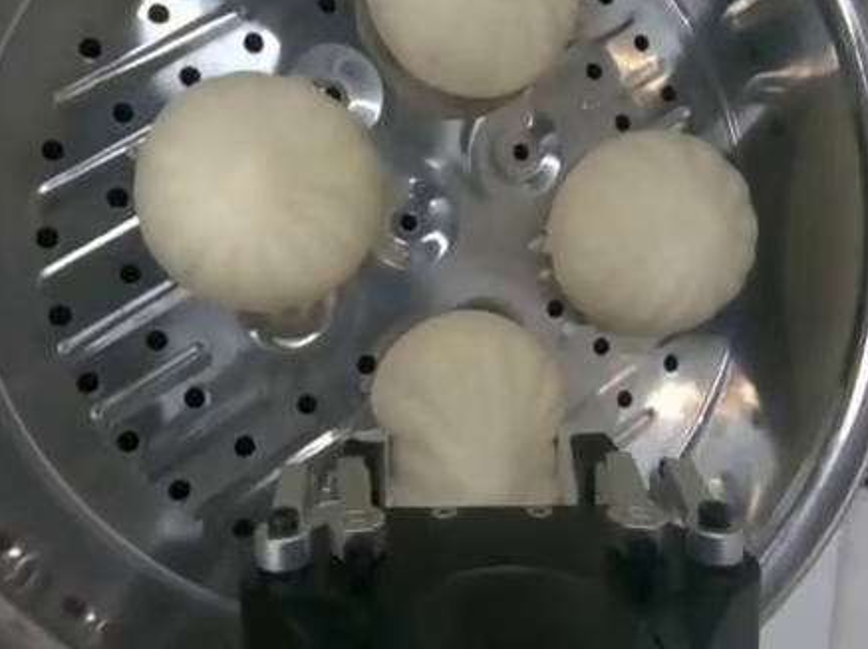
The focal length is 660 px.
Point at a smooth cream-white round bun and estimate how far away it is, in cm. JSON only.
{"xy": [257, 191], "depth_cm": 18.2}
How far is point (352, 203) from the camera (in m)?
0.194
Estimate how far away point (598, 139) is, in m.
0.250
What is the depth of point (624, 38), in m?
0.253
